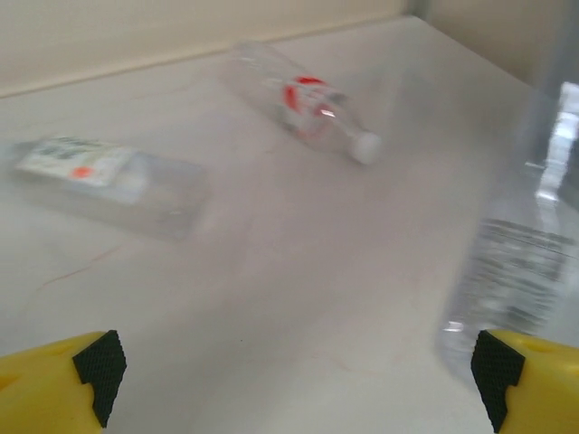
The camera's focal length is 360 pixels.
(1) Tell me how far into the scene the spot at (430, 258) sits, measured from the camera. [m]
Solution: 0.337 meters
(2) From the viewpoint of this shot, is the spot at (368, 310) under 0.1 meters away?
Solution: nope
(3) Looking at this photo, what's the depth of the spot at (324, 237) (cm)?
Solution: 34.3 centimeters
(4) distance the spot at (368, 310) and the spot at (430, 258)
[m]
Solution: 0.087 meters
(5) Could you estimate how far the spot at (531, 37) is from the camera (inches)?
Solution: 22.7 inches
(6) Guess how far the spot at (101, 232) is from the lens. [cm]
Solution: 32.5 centimeters
